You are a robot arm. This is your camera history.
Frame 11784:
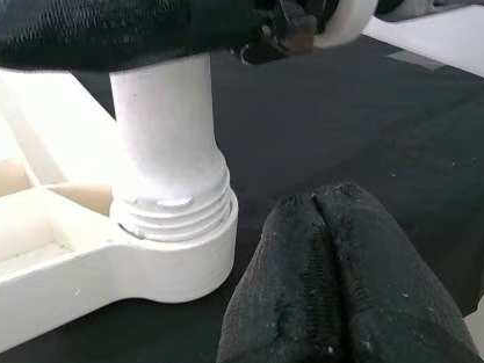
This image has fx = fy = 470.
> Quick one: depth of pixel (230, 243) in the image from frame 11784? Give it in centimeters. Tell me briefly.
About 23 centimetres from the camera.
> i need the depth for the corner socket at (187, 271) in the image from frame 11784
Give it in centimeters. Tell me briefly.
About 21 centimetres from the camera.
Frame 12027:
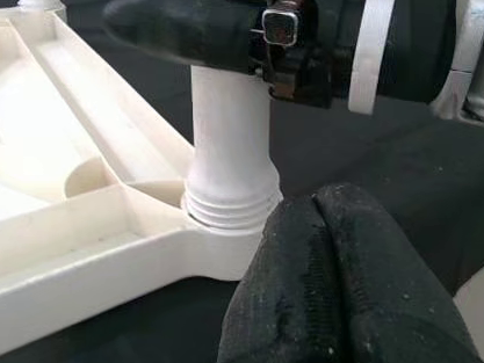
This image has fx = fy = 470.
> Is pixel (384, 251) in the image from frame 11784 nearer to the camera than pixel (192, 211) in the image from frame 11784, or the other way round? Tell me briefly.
Pixel (384, 251) in the image from frame 11784, it seems.
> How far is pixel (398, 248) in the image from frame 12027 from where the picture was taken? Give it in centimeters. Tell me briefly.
That's 7 centimetres.
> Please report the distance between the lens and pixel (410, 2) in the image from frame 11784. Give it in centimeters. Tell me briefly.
About 16 centimetres from the camera.
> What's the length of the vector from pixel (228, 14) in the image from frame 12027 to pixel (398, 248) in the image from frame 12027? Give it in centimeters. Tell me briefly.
That's roughly 12 centimetres.
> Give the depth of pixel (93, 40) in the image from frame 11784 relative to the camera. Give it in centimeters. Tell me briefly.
The camera is 11 centimetres from pixel (93, 40) in the image from frame 11784.
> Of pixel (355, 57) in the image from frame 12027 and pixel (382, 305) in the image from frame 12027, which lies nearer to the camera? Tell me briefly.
pixel (382, 305) in the image from frame 12027
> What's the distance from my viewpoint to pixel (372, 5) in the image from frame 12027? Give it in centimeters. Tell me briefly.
Looks like 16 centimetres.
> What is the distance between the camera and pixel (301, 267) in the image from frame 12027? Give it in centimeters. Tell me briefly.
Around 7 centimetres.
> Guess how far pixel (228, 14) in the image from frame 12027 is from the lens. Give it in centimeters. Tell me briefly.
Its depth is about 17 centimetres.
